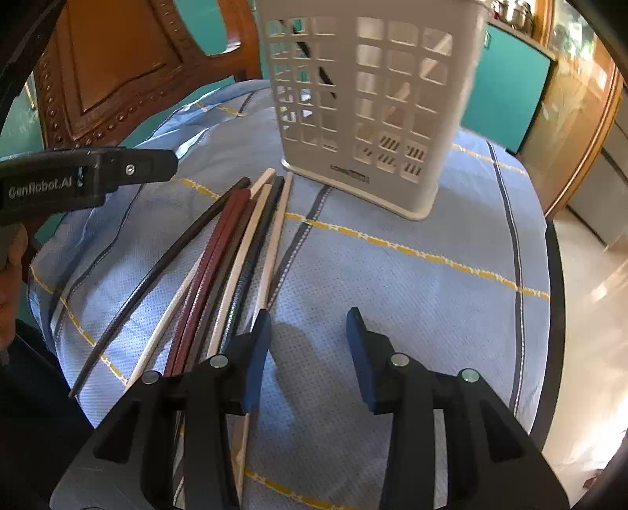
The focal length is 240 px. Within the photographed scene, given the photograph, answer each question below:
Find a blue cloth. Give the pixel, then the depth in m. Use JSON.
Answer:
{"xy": [392, 274], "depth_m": 0.141}

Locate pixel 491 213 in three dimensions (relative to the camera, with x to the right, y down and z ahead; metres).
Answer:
(0.157, -0.036, 0.164)

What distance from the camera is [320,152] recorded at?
0.564ft

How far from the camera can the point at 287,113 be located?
0.158 m

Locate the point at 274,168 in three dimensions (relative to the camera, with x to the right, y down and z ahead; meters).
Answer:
(-0.031, -0.075, 0.202)

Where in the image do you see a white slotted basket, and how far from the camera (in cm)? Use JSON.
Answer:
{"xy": [364, 105], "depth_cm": 12.1}

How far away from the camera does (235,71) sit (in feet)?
0.789

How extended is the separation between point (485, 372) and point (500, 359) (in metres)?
0.015

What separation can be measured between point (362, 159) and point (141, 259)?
179 millimetres

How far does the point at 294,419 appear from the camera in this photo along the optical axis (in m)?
0.097

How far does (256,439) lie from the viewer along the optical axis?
0.300 ft

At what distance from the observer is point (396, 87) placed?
10.1 cm

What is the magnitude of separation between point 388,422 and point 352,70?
0.187 meters

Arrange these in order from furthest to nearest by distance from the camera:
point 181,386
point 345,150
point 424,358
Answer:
point 345,150, point 424,358, point 181,386

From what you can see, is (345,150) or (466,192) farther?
(466,192)

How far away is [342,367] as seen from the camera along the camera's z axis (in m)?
0.112

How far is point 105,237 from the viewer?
0.549 feet

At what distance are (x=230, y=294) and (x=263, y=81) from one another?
0.312 metres

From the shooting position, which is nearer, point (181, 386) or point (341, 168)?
point (181, 386)
